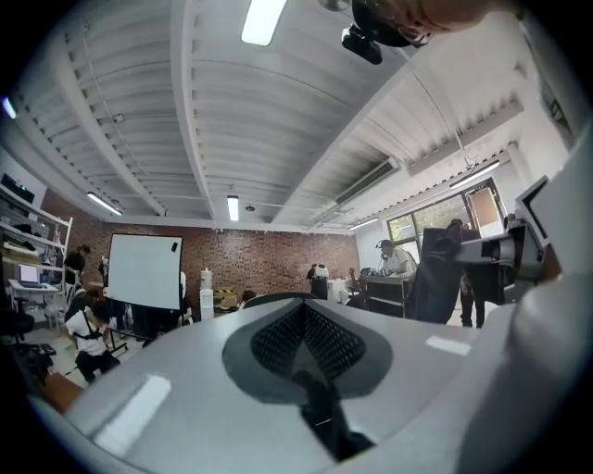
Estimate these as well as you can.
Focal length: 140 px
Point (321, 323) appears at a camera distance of 3.3 inches.
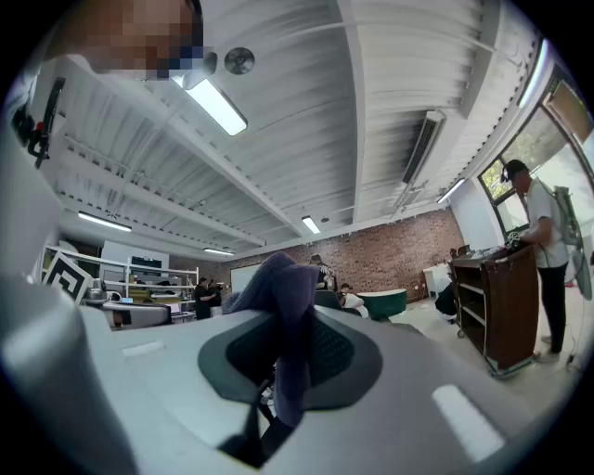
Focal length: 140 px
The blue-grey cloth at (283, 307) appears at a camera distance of 3.4 inches.
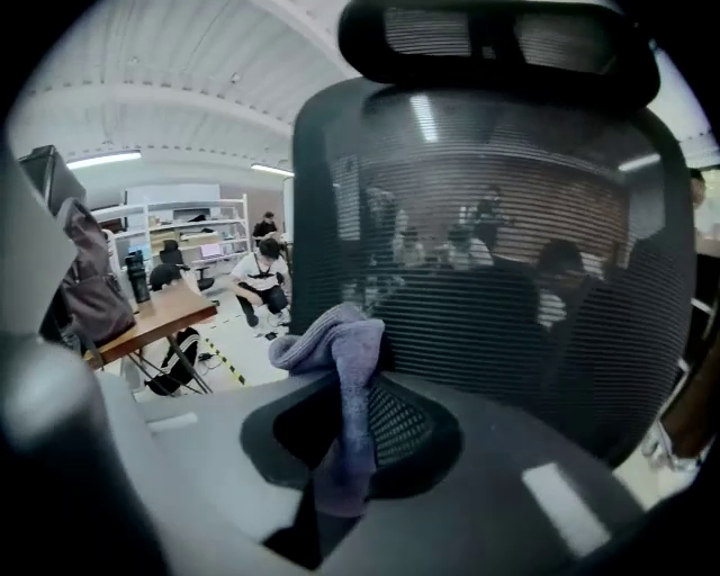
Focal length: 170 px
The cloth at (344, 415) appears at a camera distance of 3.2 inches.
